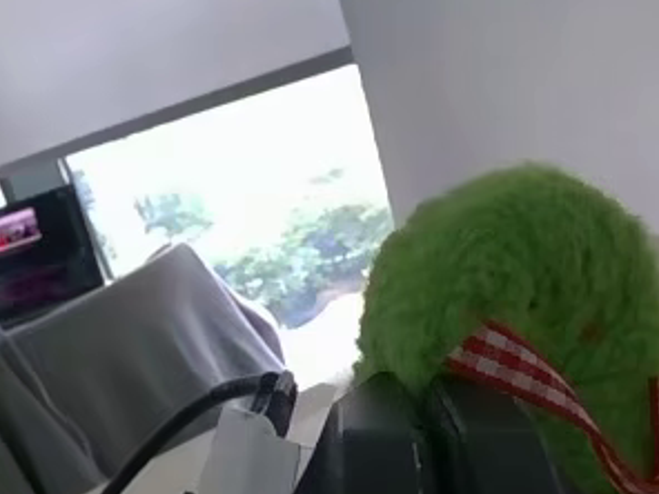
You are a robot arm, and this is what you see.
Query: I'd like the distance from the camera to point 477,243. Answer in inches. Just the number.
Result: 4.1
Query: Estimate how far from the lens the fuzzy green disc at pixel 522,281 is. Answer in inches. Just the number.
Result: 4.1
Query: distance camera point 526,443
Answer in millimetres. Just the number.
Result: 78
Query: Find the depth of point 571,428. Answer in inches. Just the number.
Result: 4.2
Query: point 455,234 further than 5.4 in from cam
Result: Nope
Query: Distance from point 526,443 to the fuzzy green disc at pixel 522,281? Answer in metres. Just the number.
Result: 0.031
